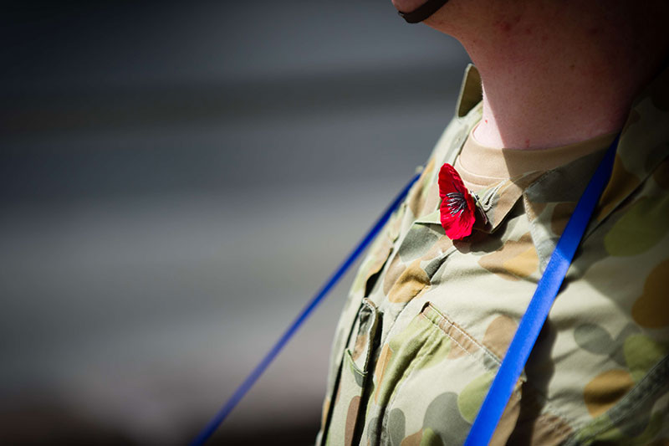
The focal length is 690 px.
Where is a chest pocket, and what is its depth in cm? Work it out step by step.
Pixel: (432, 384)
Opposite edges: (367, 438), (482, 346)
Apparent size = sqrt((482 - 367)^2 + (438 - 346)^2) = 147 px
Real size ≈ 11.3 cm
Depth = focal length * real size / apparent size = 690 * 11.3 / 147 = 53.0 cm
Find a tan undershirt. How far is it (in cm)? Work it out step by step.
Pixel: (517, 160)
Opposite edges: (457, 168), (612, 141)
Apparent size = sqrt((612 - 457)^2 + (168 - 141)^2) = 157 px
Real size ≈ 13.0 cm
Depth = focal length * real size / apparent size = 690 * 13.0 / 157 = 57.1 cm
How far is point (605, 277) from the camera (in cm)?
47.7
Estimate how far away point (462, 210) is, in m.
0.558
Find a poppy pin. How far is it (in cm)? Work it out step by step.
Pixel: (457, 204)
Opposite edges: (446, 163), (464, 237)
Apparent size = sqrt((464 - 446)^2 + (237 - 163)^2) = 76 px
Real size ≈ 6.2 cm
Depth = focal length * real size / apparent size = 690 * 6.2 / 76 = 56.3 cm
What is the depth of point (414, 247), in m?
0.617
